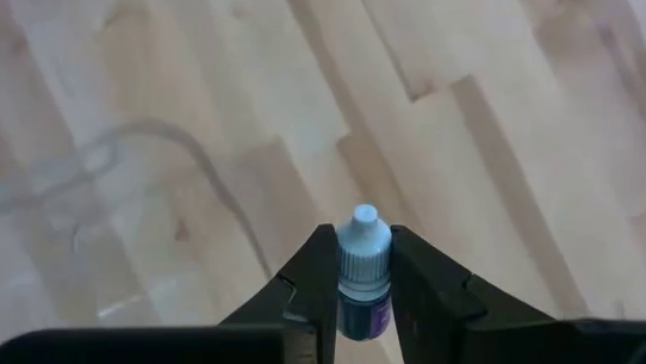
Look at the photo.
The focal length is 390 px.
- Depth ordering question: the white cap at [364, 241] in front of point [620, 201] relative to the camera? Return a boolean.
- True
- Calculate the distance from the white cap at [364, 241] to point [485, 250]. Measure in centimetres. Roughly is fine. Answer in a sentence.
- Measured in 3D, the distance from the white cap at [364, 241] to point [485, 250] is 18 cm.
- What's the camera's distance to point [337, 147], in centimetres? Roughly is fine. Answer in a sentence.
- The z-distance from the camera to point [337, 147] is 26 cm.
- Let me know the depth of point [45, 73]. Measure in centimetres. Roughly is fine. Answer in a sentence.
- Point [45, 73] lies at roughly 28 cm from the camera.
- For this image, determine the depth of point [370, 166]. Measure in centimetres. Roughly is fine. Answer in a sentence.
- The depth of point [370, 166] is 26 cm.
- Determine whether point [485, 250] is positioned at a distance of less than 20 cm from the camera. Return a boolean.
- False
